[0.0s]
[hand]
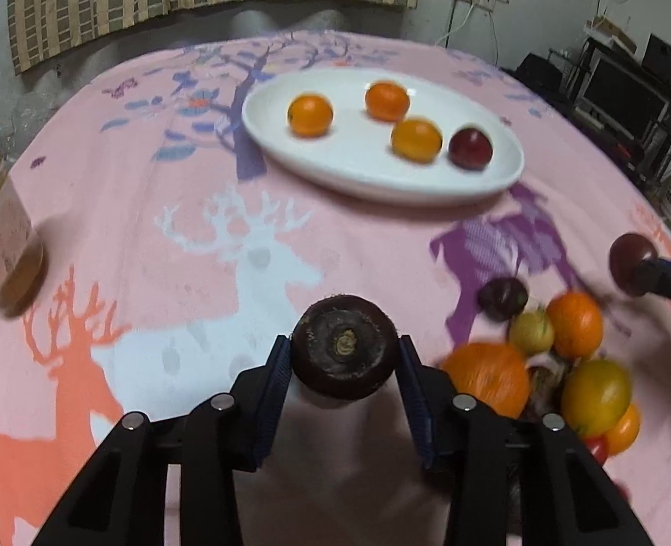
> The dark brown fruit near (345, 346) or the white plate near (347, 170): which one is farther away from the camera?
the white plate
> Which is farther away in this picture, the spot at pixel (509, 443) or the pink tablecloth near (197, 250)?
the pink tablecloth near (197, 250)
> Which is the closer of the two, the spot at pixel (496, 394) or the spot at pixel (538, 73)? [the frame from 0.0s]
the spot at pixel (496, 394)
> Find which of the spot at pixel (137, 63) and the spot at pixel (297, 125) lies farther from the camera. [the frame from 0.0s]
the spot at pixel (137, 63)
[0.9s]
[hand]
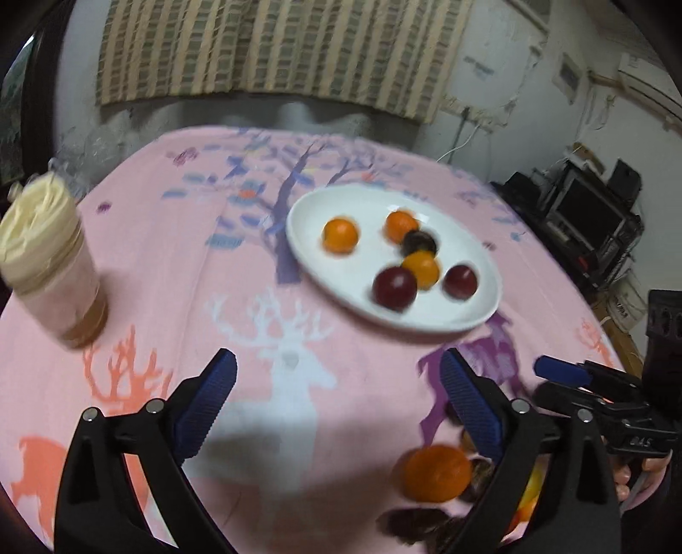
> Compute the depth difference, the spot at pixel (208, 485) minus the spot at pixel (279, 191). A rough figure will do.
-250 mm
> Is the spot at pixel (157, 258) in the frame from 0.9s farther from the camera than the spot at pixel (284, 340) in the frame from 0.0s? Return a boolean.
true
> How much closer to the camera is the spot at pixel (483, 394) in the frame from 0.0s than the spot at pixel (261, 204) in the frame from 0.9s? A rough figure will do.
218 mm
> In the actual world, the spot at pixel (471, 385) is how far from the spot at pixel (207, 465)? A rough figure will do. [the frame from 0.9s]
152 mm
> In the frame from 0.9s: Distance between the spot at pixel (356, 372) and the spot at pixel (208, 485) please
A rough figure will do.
135 mm
